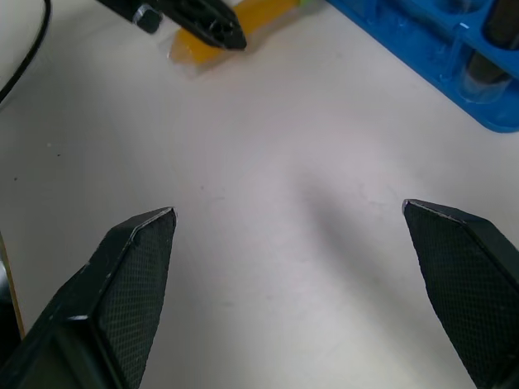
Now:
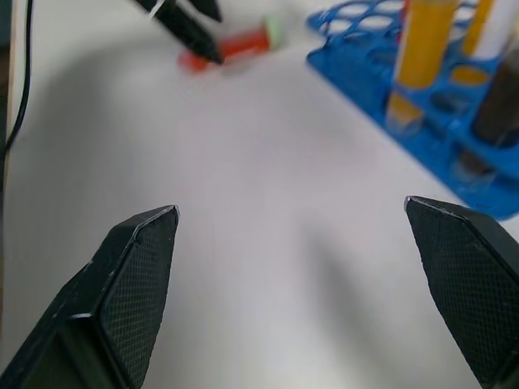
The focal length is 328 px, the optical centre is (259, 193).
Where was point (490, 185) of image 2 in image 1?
[502, 94]
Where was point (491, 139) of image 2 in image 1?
[506, 39]
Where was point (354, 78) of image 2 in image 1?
out of view
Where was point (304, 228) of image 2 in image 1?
[300, 166]
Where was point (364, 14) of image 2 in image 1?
out of view
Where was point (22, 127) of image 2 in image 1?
out of view
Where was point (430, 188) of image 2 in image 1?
[434, 104]
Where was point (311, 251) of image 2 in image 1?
[310, 190]
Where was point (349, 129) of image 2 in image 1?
[341, 43]
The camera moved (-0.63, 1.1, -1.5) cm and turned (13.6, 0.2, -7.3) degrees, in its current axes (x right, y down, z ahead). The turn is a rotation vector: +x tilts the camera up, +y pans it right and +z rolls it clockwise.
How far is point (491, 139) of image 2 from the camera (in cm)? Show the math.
In image 1: (506, 39)
Lens distortion: small
With the camera's turn undone = (506, 39) rotated by (-13.6, -0.2, 7.3) degrees = (500, 155)
Disparity in y = 155 - 139 = 16 px
Pixels from centre = 155 - 193 = -38 px
Depth = (focal length * move down - pixels from centre * move ahead) / disparity = (328 * 1.1 - (-38) * (-1.5)) / 16 = (360.8 - 57) / 16 = 303.8 / 16 = 19.0 cm
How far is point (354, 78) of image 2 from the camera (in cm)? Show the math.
In image 1: out of view, so can't triangulate
Depth ≈ 27.4 cm
